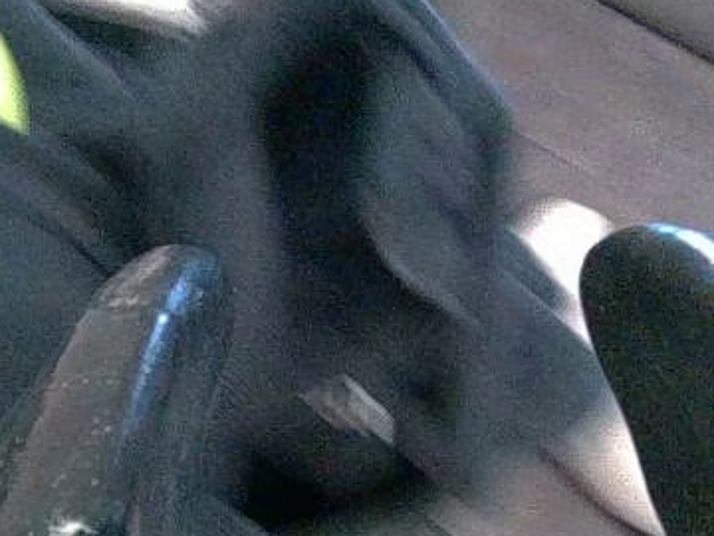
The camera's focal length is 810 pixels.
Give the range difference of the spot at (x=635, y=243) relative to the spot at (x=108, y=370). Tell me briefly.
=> 28 millimetres behind.
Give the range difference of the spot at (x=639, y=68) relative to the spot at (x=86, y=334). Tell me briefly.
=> 854 millimetres behind.
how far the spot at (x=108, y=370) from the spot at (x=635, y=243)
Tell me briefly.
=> Approximately 61 millimetres.
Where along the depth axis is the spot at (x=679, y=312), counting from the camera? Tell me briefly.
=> 85 millimetres.
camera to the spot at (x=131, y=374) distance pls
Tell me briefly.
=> Looks like 68 millimetres.
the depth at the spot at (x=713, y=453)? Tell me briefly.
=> Looks like 77 millimetres.
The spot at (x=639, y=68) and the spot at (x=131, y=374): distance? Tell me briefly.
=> I'd say 948 millimetres.
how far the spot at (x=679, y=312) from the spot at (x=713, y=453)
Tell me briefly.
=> Roughly 15 millimetres in a straight line.
